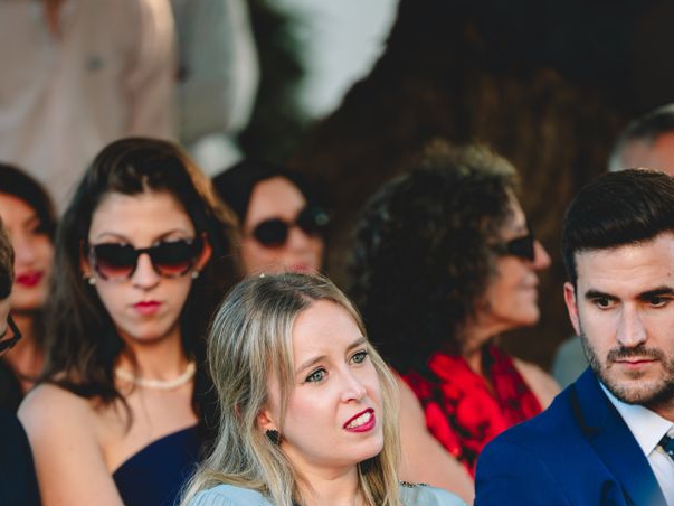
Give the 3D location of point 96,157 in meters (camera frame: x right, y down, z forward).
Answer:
(-0.82, -0.33, 7.40)

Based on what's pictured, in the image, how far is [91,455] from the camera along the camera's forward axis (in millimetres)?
6647

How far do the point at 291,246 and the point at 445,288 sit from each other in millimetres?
1003

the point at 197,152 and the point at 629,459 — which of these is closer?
the point at 629,459

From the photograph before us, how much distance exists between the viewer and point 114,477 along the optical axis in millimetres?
6797

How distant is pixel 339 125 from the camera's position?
36.7ft

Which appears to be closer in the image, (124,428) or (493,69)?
(124,428)

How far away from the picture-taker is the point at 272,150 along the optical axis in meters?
15.9

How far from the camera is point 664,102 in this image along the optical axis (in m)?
10.5

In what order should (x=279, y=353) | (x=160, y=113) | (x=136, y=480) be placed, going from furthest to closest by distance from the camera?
(x=160, y=113), (x=136, y=480), (x=279, y=353)

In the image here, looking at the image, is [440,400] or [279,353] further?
[440,400]

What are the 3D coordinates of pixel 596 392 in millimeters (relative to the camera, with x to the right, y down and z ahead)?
(707, 379, 5907)

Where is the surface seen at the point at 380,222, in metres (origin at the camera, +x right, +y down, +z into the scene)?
(0.16, -0.11, 8.04)

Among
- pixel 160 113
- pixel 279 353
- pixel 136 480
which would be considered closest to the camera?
pixel 279 353

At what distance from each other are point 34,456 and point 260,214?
2287mm

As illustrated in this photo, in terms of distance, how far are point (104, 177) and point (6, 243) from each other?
51.4 inches

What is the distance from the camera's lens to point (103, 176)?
7308 mm

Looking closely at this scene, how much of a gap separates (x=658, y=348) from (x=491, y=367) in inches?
96.0

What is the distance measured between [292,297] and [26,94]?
372 cm

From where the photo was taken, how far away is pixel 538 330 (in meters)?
10.7

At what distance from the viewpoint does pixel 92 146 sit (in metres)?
9.20

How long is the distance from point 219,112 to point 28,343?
2291 mm

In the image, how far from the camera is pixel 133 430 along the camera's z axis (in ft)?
22.8
